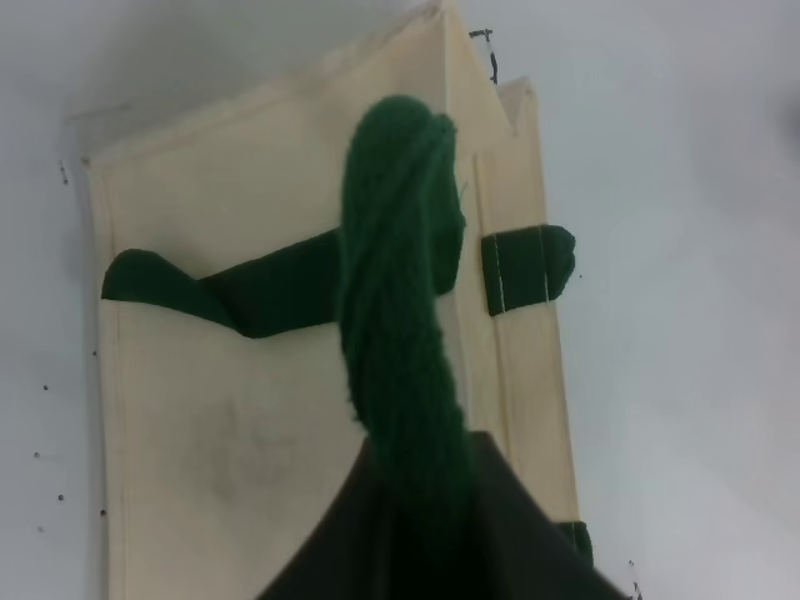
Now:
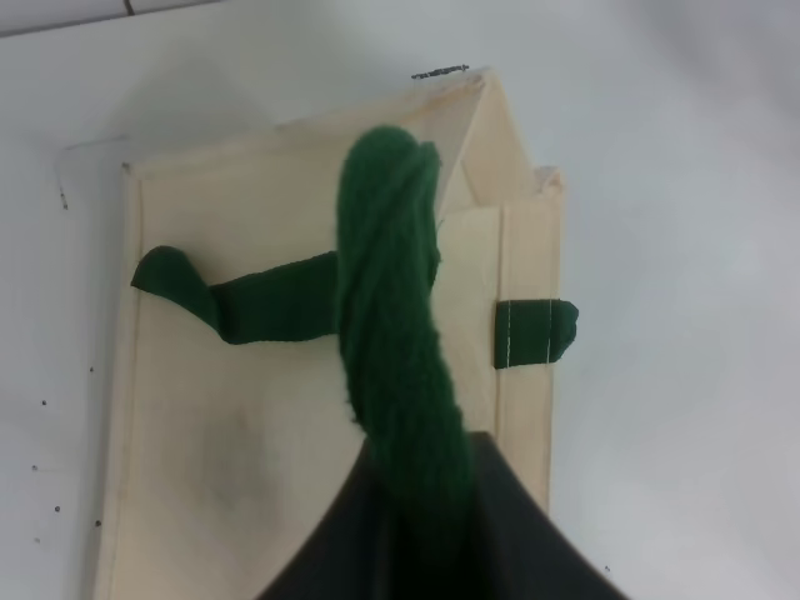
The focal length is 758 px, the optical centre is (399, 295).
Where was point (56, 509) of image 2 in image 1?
[60, 497]
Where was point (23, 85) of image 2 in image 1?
[10, 53]
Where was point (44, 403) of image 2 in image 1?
[45, 387]
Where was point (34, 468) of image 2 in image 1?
[36, 455]
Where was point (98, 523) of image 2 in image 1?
[103, 514]
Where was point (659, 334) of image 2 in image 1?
[689, 307]
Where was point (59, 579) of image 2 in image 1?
[65, 570]
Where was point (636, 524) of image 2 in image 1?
[665, 507]
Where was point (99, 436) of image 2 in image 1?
[102, 423]
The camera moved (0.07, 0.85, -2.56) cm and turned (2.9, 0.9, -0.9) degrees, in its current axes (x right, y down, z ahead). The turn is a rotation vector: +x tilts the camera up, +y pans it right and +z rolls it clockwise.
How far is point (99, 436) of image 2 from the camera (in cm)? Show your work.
Match in image 1: (102, 423)
Lens distortion: small
Corrected for the turn = (102, 423) rotated by (-2.9, -0.9, 0.9) degrees = (83, 459)
Parallax in y = 459 − 436 = 23 px
Pixels from centre = 459 − 295 = 164 px
Depth = (focal length × move down − pixels from centre × move ahead) ÷ parallax = (758 × 0.85 − 164 × (-2.56)) ÷ 23 = (644.3 − (-419.84)) ÷ 23 = 1064.14 ÷ 23 = 46.3 cm
